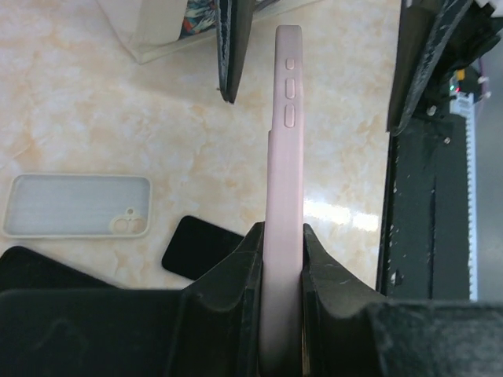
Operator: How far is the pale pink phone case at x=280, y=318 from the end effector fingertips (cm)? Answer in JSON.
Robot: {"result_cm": 5.9}
